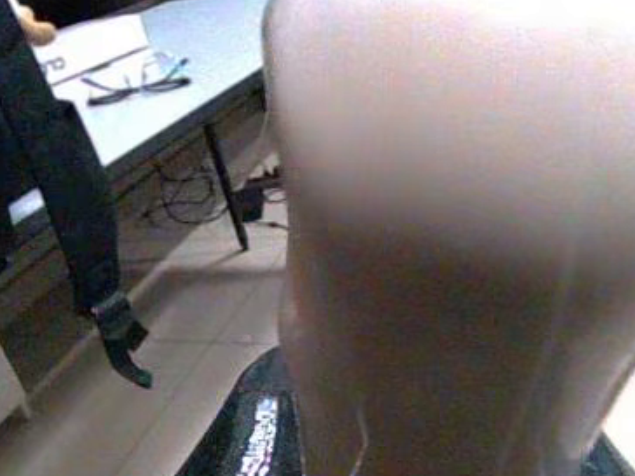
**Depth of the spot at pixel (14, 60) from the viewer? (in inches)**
18.5

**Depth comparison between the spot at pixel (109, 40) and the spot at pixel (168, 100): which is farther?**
spot at pixel (109, 40)

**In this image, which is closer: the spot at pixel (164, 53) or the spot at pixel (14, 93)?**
spot at pixel (14, 93)

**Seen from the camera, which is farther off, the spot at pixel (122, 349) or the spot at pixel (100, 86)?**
spot at pixel (100, 86)

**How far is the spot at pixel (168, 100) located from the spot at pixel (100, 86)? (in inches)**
6.8

